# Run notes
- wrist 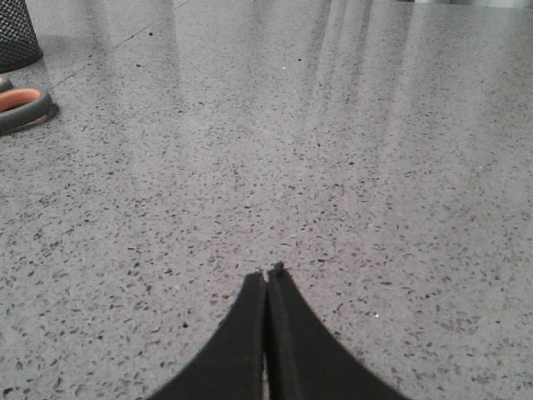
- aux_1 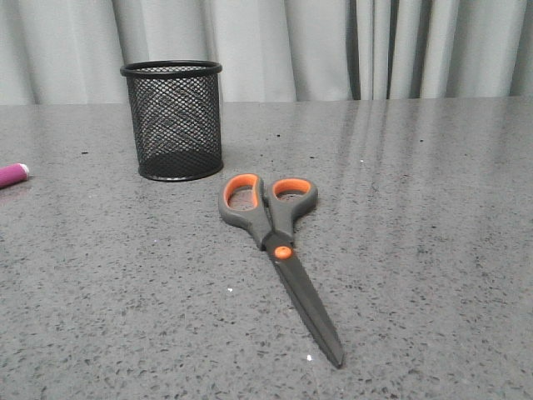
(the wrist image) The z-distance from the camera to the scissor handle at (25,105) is 272 mm.
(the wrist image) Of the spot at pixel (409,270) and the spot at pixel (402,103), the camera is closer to the spot at pixel (409,270).
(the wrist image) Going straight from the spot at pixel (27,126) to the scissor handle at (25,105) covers 13 mm.
